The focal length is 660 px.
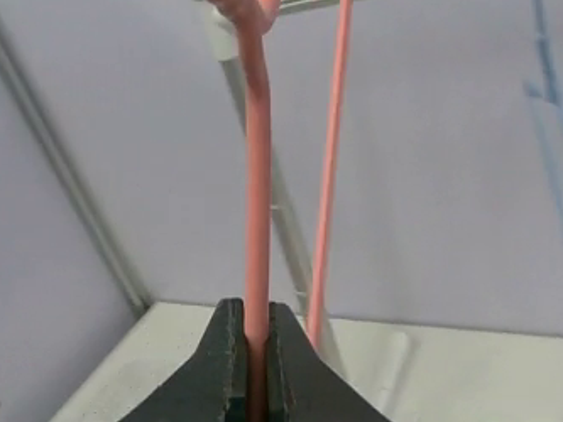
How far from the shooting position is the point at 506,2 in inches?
24.00

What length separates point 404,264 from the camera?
85.4 centimetres

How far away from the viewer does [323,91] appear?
75.7cm

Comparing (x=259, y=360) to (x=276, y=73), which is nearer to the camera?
(x=259, y=360)

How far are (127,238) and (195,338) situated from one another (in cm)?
20.7

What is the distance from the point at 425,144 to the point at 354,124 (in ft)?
0.276

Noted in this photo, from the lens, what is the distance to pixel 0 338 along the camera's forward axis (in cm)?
96.4

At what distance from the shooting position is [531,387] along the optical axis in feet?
2.470

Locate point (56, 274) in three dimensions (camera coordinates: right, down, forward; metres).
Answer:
(-0.360, 0.102, 1.049)

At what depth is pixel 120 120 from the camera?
0.942 meters

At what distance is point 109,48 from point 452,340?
58.9 centimetres

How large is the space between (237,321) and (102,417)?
0.784m

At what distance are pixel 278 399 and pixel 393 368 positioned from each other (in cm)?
76.7

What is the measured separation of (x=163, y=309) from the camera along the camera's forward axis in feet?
3.749

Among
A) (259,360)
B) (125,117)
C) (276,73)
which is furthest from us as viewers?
(125,117)

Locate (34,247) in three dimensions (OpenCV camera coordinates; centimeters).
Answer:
(-38.3, 5.7, 101.5)

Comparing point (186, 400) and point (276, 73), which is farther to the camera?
point (276, 73)

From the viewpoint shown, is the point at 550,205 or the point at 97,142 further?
the point at 97,142

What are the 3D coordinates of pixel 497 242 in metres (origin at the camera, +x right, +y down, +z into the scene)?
(0.250, 0.036, 0.769)

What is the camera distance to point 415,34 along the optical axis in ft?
2.187

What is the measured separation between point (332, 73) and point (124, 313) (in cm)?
64.1

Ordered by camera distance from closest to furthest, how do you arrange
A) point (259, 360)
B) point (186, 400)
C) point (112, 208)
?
point (186, 400) → point (259, 360) → point (112, 208)

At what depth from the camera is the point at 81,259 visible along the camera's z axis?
1092 millimetres
